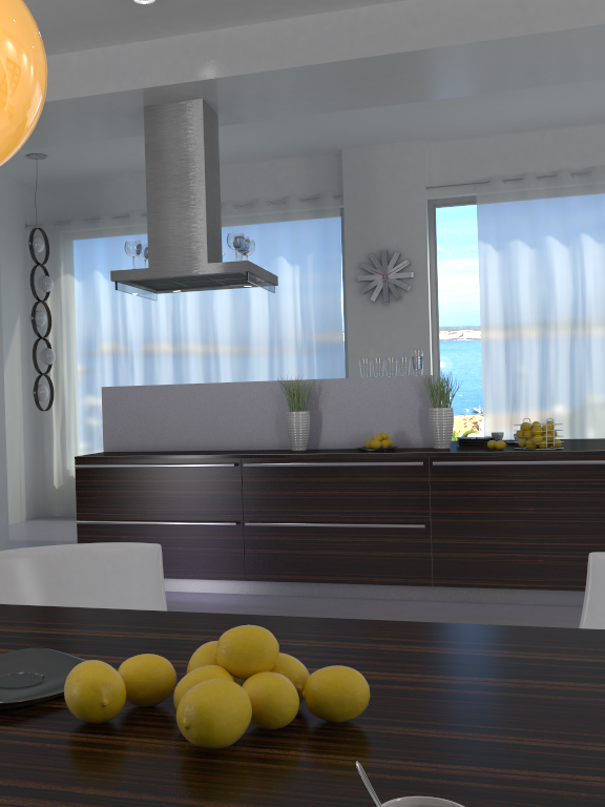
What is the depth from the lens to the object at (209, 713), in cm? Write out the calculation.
Edges: (176, 713), (251, 713)
Physical size across the view ≈ 8.9 cm
Apparent size = 251 − 176 = 75 px
Focal length ≈ 930 px
Distance from the camera = focal length × physical size ÷ apparent size = 930 × 8.9 ÷ 75 = 110.4 cm
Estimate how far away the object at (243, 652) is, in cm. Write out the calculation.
Edges: (216, 652), (279, 652)
Physical size across the view ≈ 8.2 cm
Apparent size = 279 − 216 = 63 px
Distance from the camera = focal length × physical size ÷ apparent size = 930 × 8.2 ÷ 63 = 121.0 cm
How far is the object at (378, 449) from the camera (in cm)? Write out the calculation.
Edges: (357, 450), (396, 449)
Physical size across the view ≈ 23.9 cm
Apparent size = √((396 − 357)² + (450 − 449)²) = 39 px
Distance from the camera = focal length × physical size ÷ apparent size = 930 × 23.9 ÷ 39 = 569.9 cm
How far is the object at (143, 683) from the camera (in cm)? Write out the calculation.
Edges: (118, 672), (176, 672)
Physical size across the view ≈ 7.7 cm
Apparent size = 176 − 118 = 58 px
Distance from the camera = focal length × physical size ÷ apparent size = 930 × 7.7 ÷ 58 = 123.5 cm
